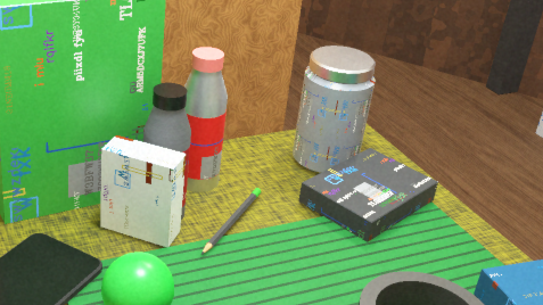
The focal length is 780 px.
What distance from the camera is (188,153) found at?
0.702 meters

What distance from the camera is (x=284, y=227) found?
743 millimetres

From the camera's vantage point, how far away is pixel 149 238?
0.693 meters

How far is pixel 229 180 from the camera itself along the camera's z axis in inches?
31.76

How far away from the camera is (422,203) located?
2.620 ft

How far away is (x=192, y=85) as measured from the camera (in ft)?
2.396

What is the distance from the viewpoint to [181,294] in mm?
642

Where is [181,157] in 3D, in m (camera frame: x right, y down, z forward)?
(-0.077, 0.004, 0.665)

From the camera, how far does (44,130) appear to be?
0.667m

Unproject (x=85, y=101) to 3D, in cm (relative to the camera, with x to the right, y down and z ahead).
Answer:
(-16.4, -4.5, 67.6)

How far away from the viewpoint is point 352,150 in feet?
2.712
